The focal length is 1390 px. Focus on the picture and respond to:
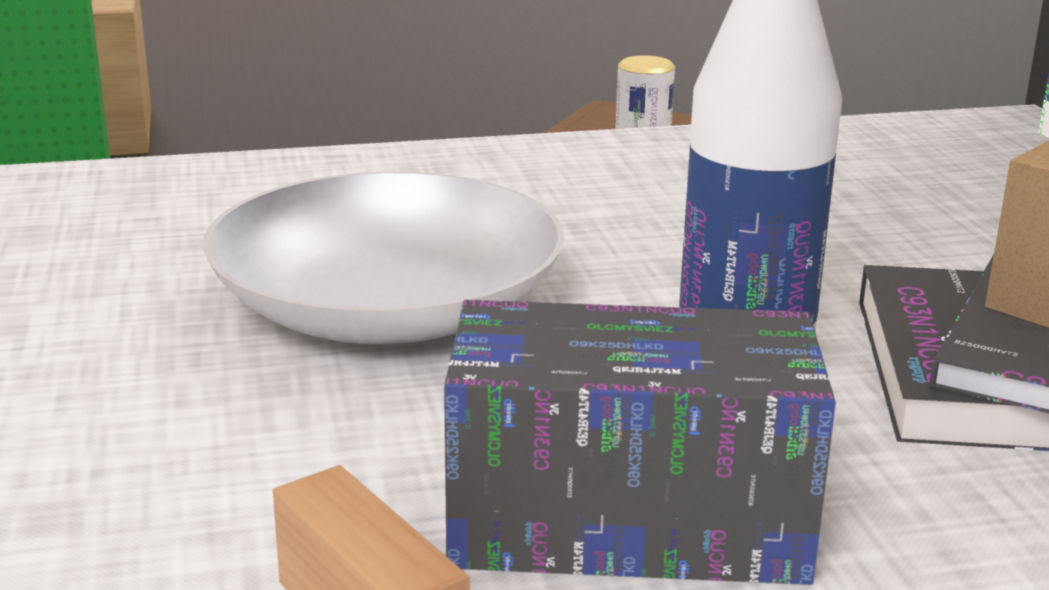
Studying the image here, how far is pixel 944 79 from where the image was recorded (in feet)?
12.34

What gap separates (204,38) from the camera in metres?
4.05

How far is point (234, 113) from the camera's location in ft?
11.19

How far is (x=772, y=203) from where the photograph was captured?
1.827 feet

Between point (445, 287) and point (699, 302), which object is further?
point (445, 287)

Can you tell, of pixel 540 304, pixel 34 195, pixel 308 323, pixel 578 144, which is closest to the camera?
pixel 540 304

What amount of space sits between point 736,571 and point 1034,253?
0.21 metres

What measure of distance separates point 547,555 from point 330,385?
0.552ft

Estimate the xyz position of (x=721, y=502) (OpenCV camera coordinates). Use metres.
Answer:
(0.068, 0.072, 0.483)

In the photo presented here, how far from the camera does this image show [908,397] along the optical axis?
578 mm

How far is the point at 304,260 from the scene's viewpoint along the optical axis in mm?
727

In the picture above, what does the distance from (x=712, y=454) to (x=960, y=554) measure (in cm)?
11.3

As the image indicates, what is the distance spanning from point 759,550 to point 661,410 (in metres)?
0.07

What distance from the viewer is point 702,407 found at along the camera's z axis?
467 millimetres

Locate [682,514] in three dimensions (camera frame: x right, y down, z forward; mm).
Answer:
(55, 76, 486)

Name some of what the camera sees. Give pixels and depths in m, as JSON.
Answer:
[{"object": "box", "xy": [636, 442], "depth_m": 0.474}]

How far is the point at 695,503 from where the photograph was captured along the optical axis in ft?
1.59

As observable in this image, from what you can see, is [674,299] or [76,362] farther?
[674,299]
